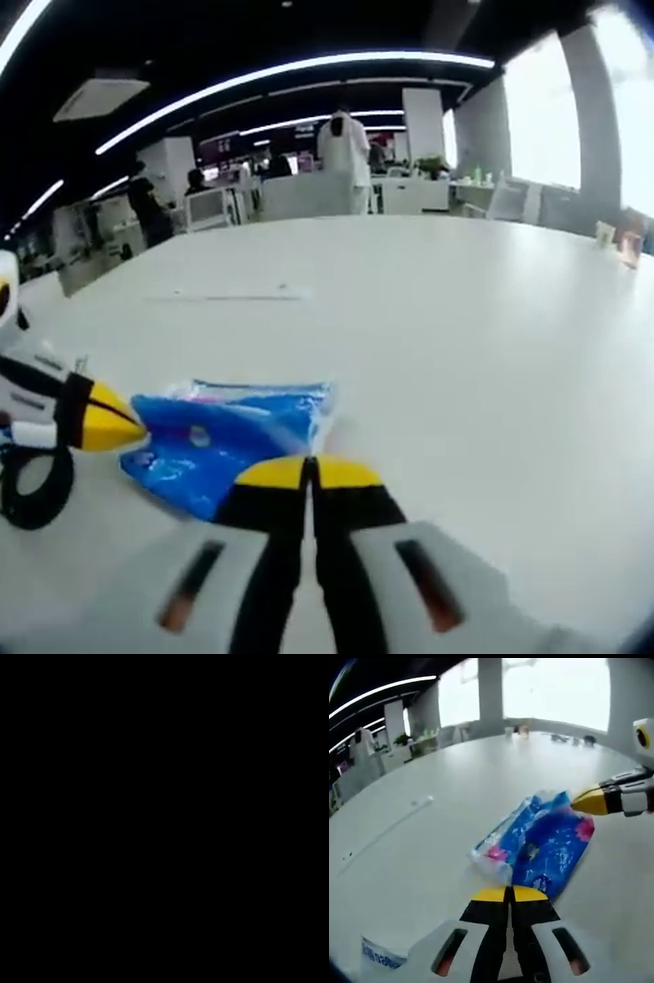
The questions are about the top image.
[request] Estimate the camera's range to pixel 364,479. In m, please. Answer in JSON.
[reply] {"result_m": 0.092}
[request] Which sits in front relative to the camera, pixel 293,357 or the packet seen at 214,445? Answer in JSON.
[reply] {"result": "packet seen at 214,445"}
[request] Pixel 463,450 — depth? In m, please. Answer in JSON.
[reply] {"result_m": 0.157}
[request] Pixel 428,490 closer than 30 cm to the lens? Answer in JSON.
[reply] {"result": true}
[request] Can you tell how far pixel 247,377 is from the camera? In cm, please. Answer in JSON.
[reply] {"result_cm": 23.9}
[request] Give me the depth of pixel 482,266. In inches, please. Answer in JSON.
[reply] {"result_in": 16.4}
